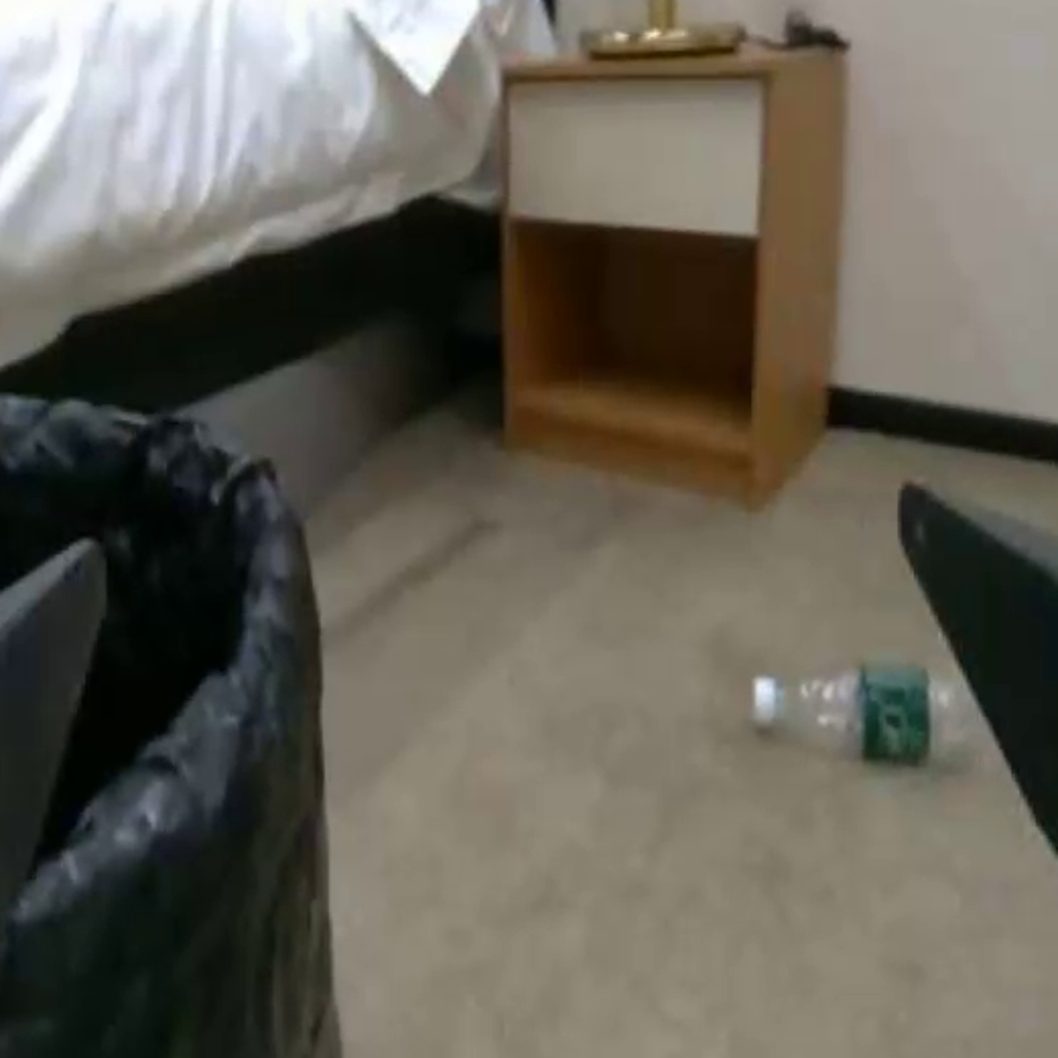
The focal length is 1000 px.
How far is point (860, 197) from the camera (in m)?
1.47
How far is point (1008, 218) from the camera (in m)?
1.36
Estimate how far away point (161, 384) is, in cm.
109.0
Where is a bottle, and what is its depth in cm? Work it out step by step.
Pixel: (876, 711)
Endpoints: (754, 704), (970, 720)
Apparent span = sqrt((970 - 754)**2 + (720 - 704)**2) = 217 px
True span ~ 20.4 cm
Depth = focal length * true span / apparent span = 1000 * 20.4 / 217 = 94.0 cm
